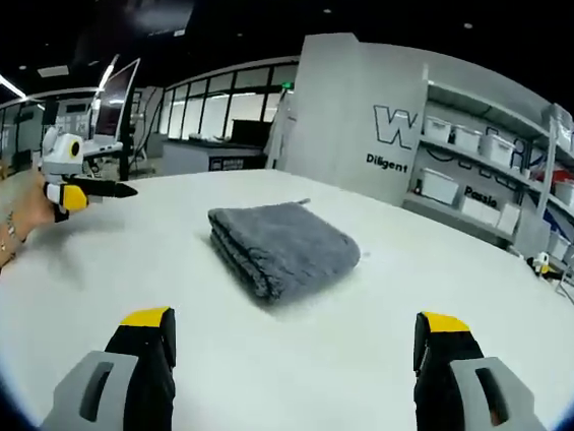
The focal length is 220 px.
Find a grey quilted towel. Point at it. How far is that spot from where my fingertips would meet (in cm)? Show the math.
Where the fingertips would meet: at (307, 303), depth ≈ 12.8 cm
Grey quilted towel: at (279, 247), depth ≈ 26.3 cm
Ahead = object depth − fingertip depth = 26.3 − 12.8 = 13.5 cm
Right of the fingertips ≈ -2.3 cm
Down from the fingertips ≈ -1.6 cm
Total distance = √(ahead² + right² + down²) = √(13.5² + (-2.3)² + (-1.6)²) = 13.8 cm
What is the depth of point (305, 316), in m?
0.223
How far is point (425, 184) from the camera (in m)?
1.800
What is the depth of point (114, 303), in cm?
16.1
